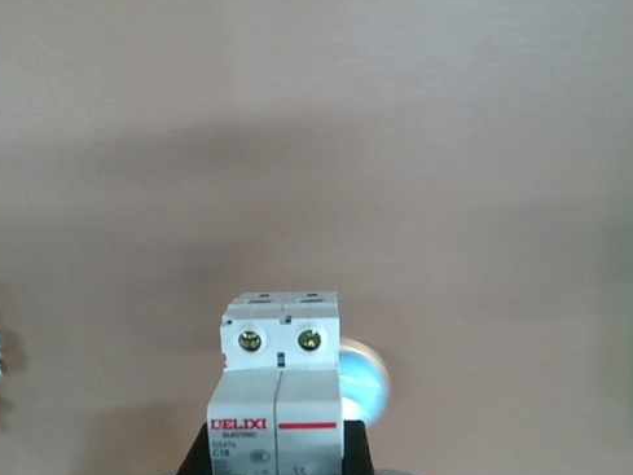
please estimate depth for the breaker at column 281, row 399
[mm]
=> 132 mm
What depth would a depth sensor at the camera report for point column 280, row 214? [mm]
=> 339 mm
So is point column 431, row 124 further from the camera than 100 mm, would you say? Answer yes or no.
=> yes
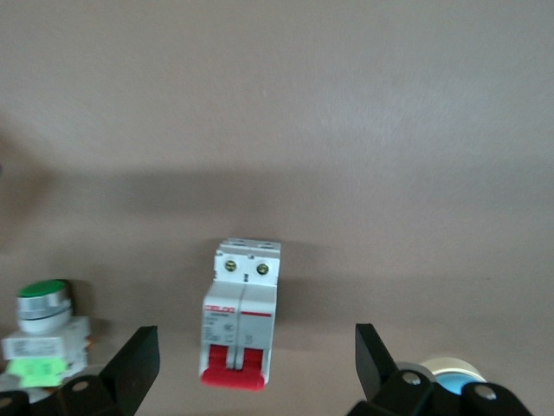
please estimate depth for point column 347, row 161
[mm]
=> 218 mm
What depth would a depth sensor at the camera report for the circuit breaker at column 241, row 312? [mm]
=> 169 mm
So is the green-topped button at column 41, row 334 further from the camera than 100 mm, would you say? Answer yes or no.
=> yes
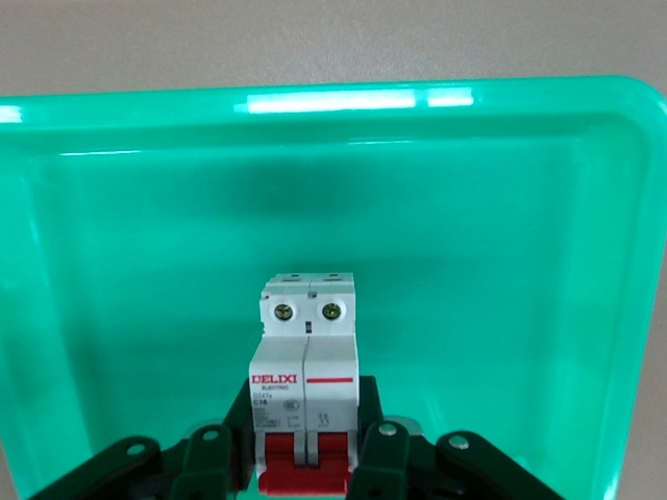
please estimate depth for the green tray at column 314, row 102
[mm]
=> 178 mm
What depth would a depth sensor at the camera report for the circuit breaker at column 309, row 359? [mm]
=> 134 mm
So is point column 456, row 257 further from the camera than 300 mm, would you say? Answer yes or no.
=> no
